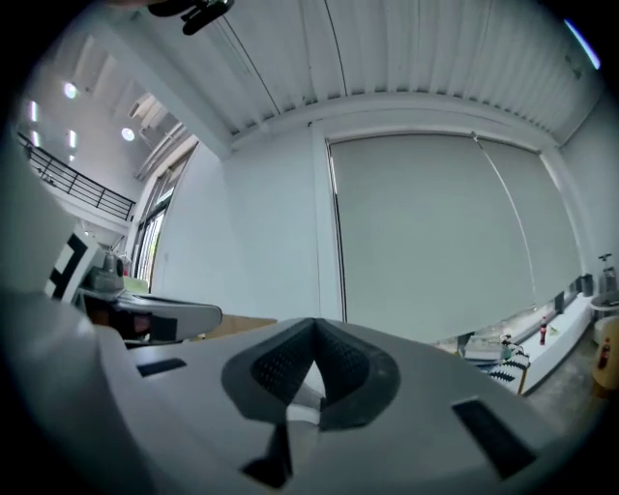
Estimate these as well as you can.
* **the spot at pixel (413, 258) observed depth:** 81.4 cm
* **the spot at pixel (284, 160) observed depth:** 110.9 cm
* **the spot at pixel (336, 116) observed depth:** 105.1 cm
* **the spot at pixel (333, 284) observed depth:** 73.3 cm
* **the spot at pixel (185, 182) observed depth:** 165.4 cm
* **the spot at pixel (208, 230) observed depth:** 117.9 cm
